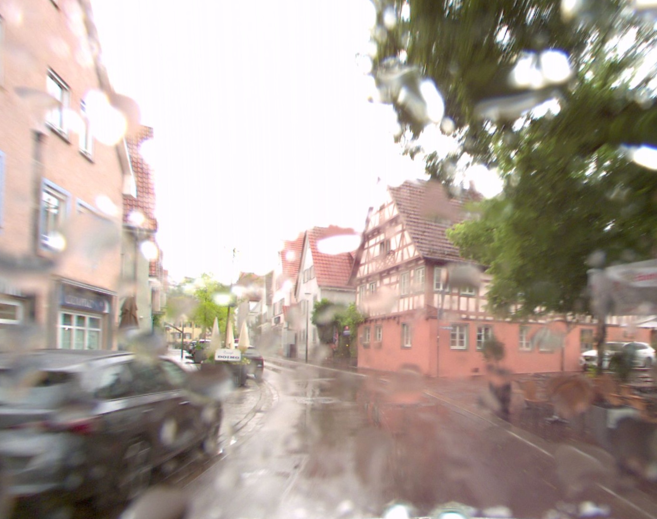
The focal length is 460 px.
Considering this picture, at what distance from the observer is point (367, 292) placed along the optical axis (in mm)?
27736

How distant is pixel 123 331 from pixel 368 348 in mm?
13514

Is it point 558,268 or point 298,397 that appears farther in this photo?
point 298,397

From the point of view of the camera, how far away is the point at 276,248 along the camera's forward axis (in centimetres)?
5828

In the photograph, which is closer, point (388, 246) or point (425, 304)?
point (425, 304)

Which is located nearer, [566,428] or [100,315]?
[566,428]

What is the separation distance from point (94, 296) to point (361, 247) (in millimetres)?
16124

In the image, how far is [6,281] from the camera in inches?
442

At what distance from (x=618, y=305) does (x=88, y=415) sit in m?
9.55

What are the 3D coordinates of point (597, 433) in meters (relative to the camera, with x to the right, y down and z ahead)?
(3.07, 1.93, 4.60)

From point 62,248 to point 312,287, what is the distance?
26.4 meters

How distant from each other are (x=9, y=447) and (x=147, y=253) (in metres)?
21.0

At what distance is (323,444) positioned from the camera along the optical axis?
276 inches

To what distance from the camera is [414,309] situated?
21982 mm

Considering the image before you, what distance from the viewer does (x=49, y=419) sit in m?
4.08

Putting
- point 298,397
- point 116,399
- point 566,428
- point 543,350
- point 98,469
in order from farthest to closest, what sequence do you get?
point 543,350 → point 298,397 → point 566,428 → point 116,399 → point 98,469

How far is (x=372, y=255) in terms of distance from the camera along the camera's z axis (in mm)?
27151

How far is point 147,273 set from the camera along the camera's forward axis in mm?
24033

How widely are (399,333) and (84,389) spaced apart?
20249mm

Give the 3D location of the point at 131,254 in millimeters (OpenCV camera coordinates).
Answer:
(-8671, -41, 23905)

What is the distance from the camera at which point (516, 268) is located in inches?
400

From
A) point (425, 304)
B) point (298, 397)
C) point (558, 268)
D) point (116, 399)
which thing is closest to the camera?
point (116, 399)

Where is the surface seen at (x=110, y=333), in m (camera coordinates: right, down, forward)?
(-6.46, 2.35, 15.65)
